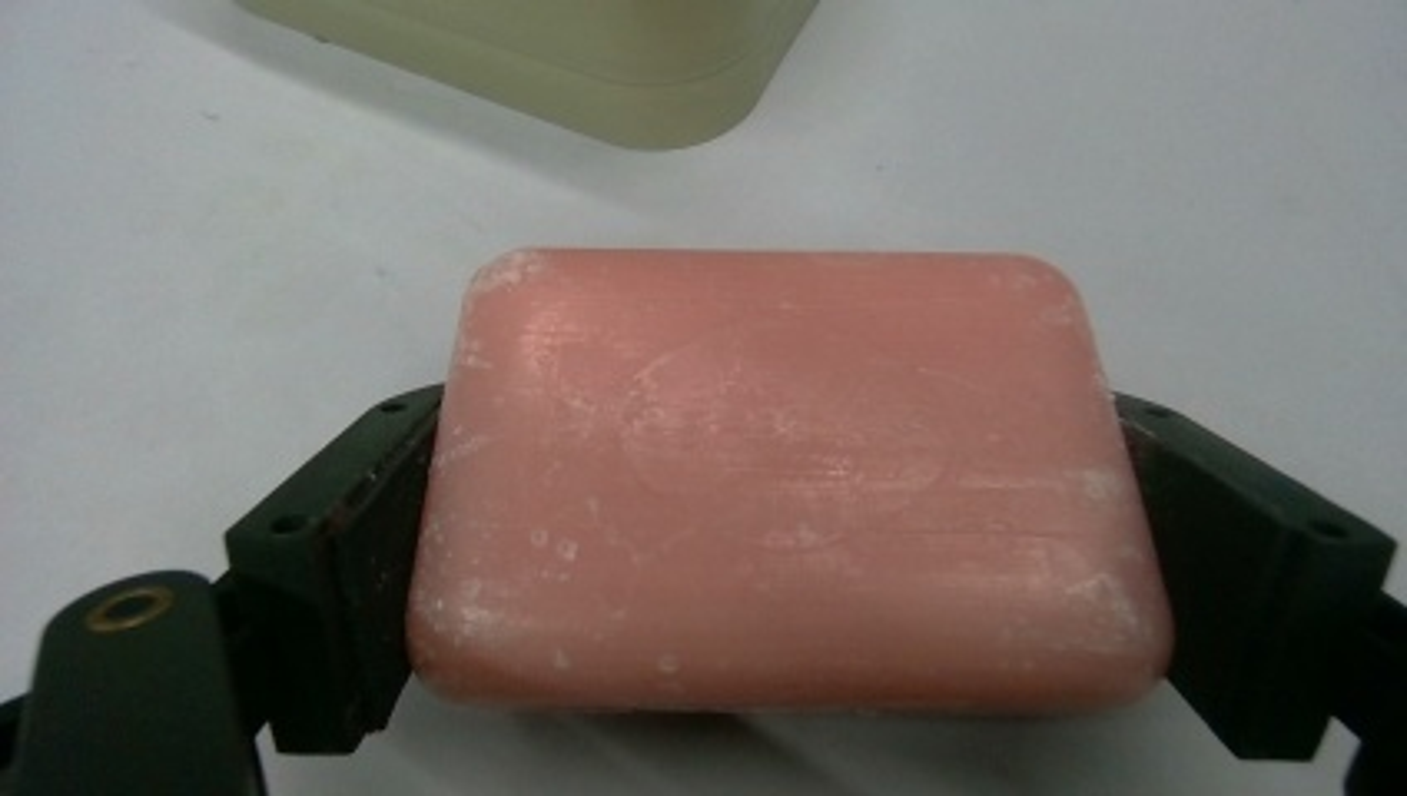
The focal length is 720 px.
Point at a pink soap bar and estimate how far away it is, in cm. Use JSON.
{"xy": [784, 499], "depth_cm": 6.8}
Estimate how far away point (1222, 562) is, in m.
0.07
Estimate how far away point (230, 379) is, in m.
0.11
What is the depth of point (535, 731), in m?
0.09
